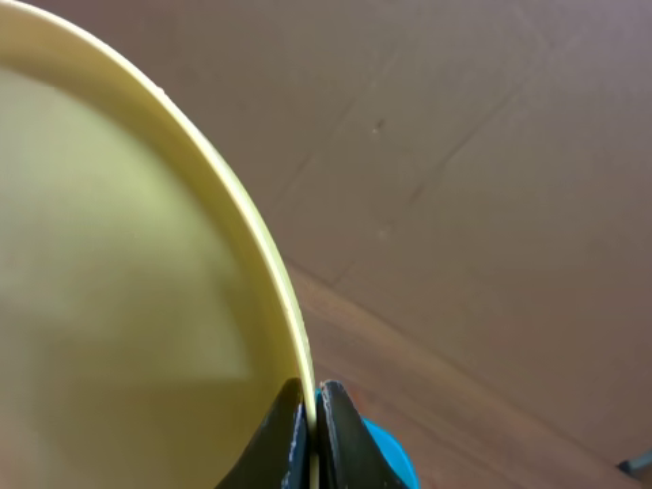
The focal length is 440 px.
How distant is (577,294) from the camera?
617 mm

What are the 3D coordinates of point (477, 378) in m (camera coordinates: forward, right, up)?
(0.713, 0.242, -0.214)

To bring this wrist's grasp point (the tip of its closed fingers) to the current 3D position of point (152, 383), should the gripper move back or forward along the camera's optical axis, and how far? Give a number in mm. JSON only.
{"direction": "forward", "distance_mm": 22}

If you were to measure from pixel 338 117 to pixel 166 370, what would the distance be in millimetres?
449

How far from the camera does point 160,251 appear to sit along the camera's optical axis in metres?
0.109

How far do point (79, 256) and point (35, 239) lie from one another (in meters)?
0.014

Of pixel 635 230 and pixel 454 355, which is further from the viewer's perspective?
pixel 454 355

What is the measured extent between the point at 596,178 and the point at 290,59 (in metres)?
0.389

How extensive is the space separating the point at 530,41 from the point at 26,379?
52.1 cm

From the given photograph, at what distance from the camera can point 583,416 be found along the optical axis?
737 mm

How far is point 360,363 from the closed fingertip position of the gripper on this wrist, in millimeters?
491

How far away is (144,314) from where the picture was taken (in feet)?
0.375

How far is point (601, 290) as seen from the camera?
0.612 m

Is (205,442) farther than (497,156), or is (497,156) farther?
(497,156)

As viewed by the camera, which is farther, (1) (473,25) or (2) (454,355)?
(2) (454,355)

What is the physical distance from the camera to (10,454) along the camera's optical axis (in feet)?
0.427

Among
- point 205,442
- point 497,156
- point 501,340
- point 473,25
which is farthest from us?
point 501,340

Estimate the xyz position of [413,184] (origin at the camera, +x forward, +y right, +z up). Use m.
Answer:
(0.556, 0.109, 0.076)

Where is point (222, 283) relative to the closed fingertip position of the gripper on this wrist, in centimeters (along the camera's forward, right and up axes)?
(1.2, -2.2, 2.5)

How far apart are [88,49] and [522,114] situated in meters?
0.503

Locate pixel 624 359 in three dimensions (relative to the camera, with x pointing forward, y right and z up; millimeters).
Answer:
(668, 445, -172)

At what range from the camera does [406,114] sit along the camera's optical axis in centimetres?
51.4

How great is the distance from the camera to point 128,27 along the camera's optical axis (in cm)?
48.8

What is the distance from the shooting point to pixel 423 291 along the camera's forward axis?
0.636m

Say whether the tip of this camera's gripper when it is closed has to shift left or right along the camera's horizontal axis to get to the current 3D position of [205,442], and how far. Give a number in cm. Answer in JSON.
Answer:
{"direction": "left", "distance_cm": 2.9}

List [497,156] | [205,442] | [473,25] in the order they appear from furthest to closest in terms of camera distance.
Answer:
[497,156], [473,25], [205,442]

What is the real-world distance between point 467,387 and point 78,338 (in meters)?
0.659
